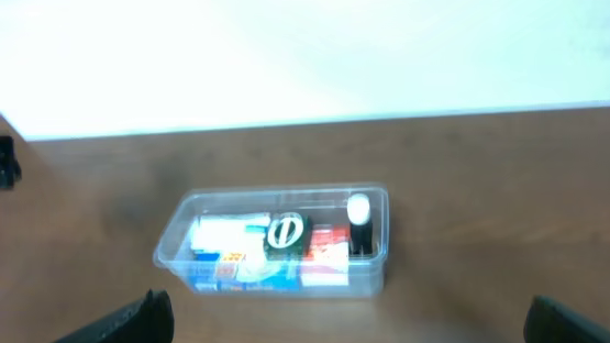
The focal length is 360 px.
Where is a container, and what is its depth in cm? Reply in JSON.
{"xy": [297, 275], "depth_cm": 47.0}
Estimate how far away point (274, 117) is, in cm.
82.2
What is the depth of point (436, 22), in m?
0.640
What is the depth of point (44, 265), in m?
0.642
